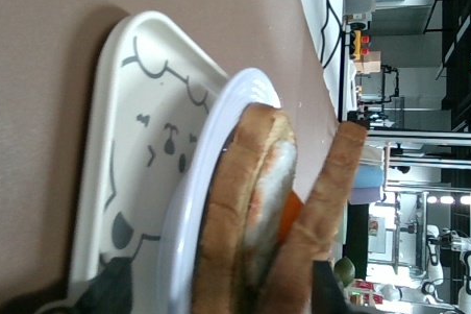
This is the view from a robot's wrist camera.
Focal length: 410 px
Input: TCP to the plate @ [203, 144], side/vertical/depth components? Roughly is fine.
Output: I'd say 1 centimetre to the left, 6 centimetres up and 0 centimetres forward.
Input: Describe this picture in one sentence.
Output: A white dish holding what looks like a bread sandwich sits by a white tray with a cartoon animal face on a brown table, with a robotics lab in the background.
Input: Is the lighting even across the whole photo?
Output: No, the tabletop in front is fairly dim while parts of the background are very bright.
